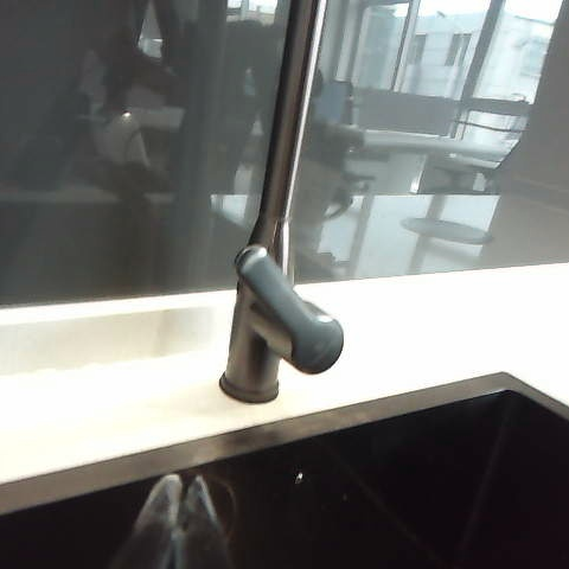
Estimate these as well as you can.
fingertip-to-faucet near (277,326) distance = 25.8 centimeters.
